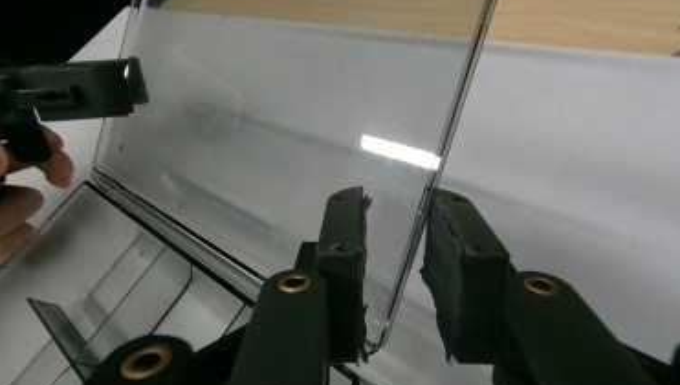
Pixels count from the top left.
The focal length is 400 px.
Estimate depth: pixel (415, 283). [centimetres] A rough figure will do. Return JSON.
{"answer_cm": 15}
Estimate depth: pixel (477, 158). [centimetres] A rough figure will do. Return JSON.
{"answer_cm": 17}
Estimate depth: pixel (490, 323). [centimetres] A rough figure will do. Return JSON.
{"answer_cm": 7}
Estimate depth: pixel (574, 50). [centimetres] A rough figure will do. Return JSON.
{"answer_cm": 19}
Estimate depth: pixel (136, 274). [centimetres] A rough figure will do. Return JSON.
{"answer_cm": 22}
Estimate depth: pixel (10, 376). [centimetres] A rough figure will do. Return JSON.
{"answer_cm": 21}
